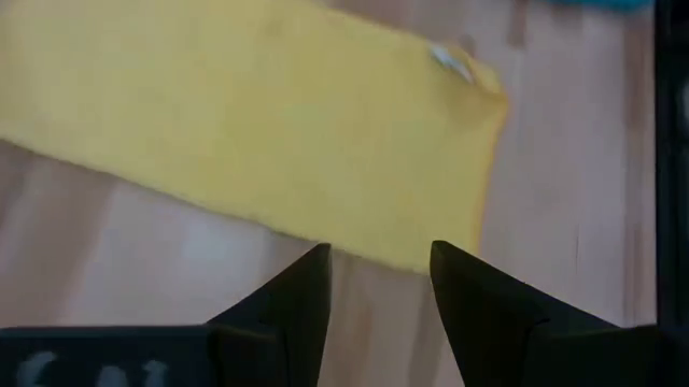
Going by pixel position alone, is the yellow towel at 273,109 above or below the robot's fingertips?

Above

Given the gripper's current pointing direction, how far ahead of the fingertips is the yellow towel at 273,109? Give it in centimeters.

Around 11.5 centimeters

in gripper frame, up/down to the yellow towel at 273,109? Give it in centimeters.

3.4 centimeters up

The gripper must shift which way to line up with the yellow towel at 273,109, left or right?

Left

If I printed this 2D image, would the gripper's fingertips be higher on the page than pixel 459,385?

Yes

